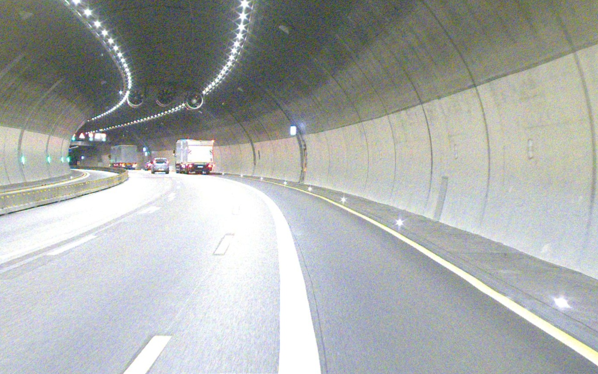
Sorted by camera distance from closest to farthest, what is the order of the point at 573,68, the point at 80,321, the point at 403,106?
the point at 80,321 → the point at 573,68 → the point at 403,106

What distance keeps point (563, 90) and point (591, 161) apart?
5.72ft

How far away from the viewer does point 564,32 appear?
21.5 metres

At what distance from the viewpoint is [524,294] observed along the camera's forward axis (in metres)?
17.4

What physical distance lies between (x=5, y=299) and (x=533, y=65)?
11242mm

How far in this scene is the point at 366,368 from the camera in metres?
11.5

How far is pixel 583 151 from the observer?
2233 centimetres

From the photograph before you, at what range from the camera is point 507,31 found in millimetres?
25589

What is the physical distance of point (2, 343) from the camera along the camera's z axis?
12842 millimetres

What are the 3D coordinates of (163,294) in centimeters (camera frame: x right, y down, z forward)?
(-154, 122, 1747)

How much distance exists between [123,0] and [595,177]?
143ft

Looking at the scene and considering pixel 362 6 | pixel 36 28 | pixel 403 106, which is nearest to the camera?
pixel 362 6

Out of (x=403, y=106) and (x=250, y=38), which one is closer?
(x=403, y=106)

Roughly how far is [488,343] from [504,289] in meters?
5.65

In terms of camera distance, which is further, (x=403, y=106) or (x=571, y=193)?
(x=403, y=106)

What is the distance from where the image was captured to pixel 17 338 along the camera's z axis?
1304 centimetres

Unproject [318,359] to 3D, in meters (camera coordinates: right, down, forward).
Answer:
(0.15, 1.34, 11.92)

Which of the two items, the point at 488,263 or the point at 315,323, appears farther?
the point at 488,263

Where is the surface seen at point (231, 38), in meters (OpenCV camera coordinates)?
(-3.54, -7.72, 79.74)

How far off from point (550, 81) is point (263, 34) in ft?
146

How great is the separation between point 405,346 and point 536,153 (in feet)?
46.1

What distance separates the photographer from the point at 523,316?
609 inches

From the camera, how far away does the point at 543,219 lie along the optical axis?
25.2 metres
